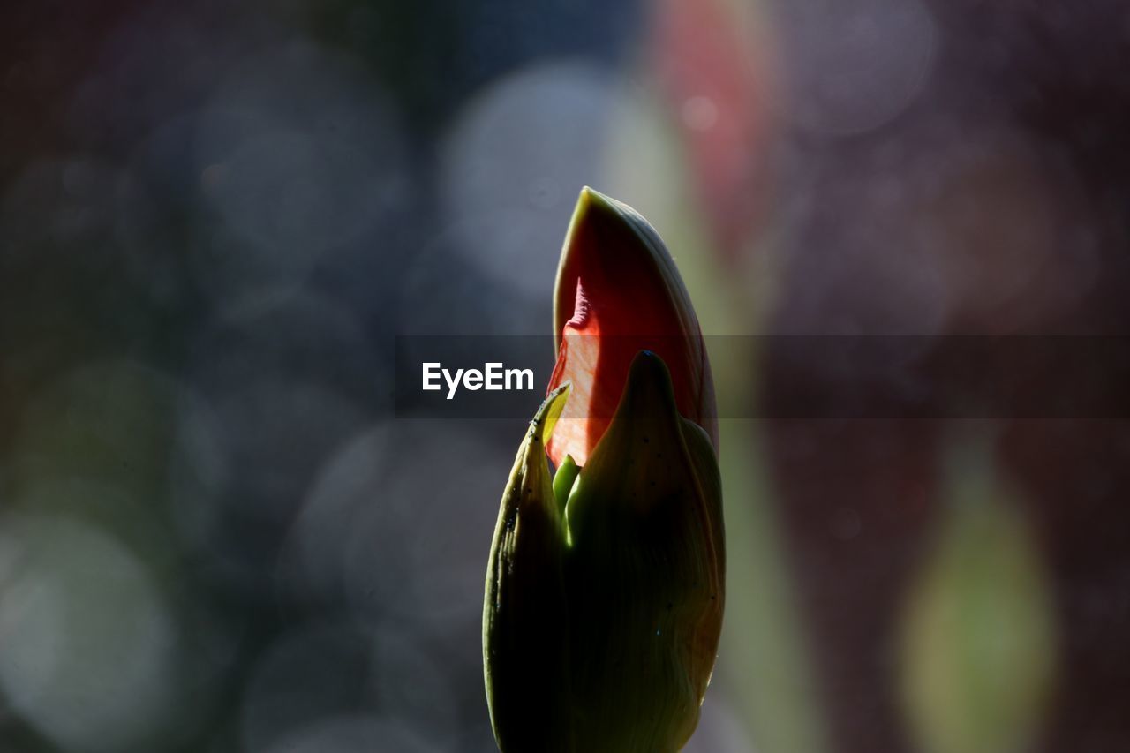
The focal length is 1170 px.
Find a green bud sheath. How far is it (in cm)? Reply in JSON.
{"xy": [527, 602], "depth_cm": 17.4}
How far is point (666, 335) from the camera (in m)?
0.19
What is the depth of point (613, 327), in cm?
19.2
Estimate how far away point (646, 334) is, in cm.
19.0
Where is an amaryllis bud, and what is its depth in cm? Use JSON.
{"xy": [609, 535], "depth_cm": 17.4}
